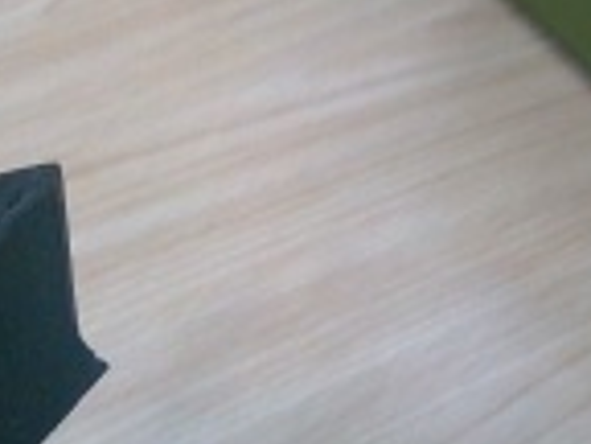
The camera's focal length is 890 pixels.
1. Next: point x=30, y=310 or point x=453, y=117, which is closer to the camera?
point x=30, y=310
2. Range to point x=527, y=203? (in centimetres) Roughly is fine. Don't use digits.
nineteen centimetres
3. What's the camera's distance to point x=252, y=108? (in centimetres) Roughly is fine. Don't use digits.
twenty-two centimetres
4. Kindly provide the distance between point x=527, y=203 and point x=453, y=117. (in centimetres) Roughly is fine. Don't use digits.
three centimetres
